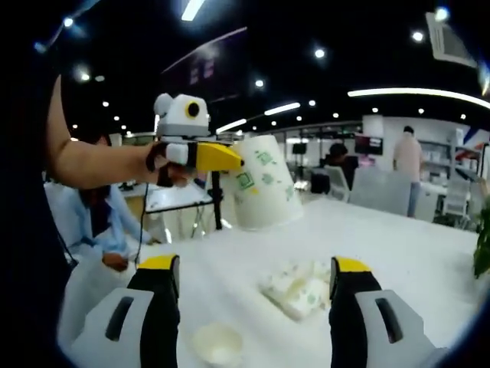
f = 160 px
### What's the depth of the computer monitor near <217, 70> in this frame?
52.4 cm.

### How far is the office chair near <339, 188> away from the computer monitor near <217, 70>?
215.3 cm.

